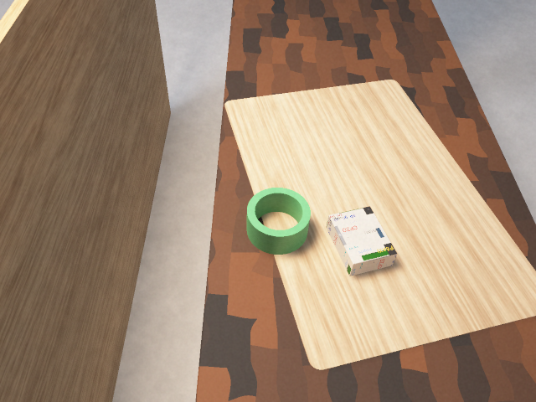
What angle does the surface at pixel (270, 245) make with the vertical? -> approx. 0°
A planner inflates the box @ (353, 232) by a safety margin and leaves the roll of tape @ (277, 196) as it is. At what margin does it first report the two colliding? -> approx. 0.031 m
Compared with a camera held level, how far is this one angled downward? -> approx. 49°
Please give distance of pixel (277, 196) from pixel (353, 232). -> approx. 0.135 m
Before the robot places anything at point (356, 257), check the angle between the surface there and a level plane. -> approx. 1°
